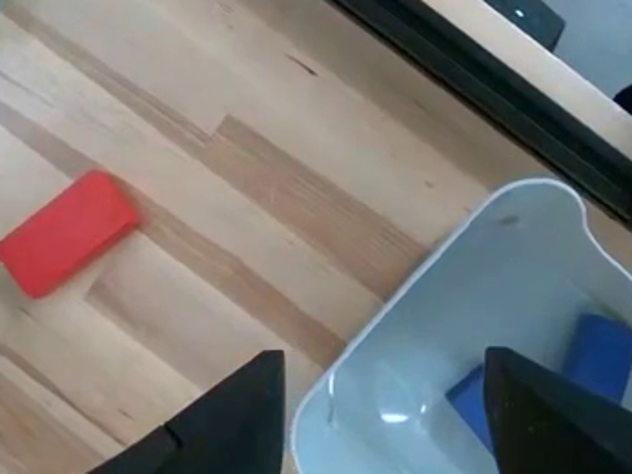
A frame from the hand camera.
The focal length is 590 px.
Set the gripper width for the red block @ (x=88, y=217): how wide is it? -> 3.3 cm or so.
